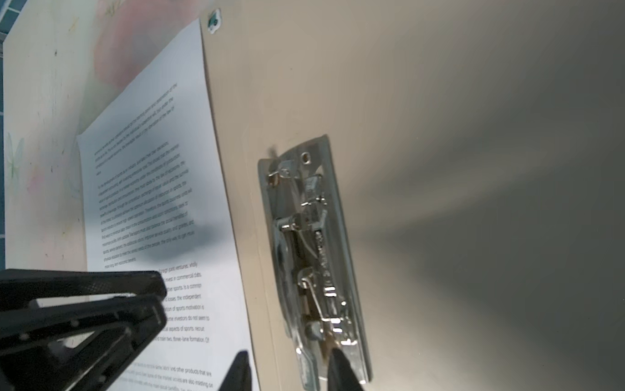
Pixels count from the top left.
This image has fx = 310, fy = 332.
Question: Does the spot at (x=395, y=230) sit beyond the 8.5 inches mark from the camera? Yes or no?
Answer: no

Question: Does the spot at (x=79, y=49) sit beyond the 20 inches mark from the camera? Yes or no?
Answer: no

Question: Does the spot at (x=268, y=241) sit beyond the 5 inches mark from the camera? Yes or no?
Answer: yes

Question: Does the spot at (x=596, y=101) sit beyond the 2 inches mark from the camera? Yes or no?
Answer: yes

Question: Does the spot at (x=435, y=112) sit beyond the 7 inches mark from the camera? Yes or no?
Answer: no

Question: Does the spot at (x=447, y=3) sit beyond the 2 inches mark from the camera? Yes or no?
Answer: yes

